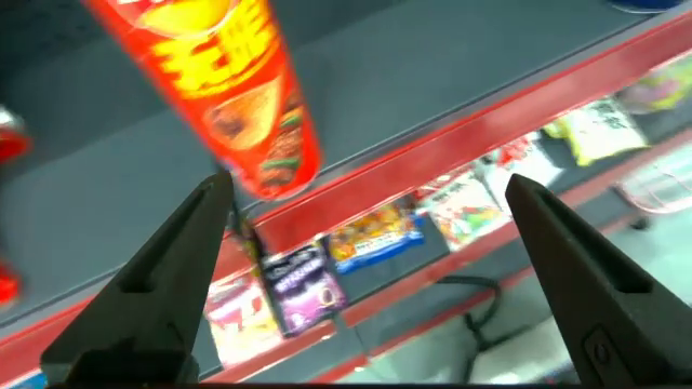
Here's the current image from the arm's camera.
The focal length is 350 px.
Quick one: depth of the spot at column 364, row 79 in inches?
~11.6 inches.
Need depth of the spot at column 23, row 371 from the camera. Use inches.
~10.1 inches.
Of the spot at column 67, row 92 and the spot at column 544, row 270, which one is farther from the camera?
The spot at column 67, row 92.
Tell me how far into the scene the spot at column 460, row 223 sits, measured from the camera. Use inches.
~25.3 inches.
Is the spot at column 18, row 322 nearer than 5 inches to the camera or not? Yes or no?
No.
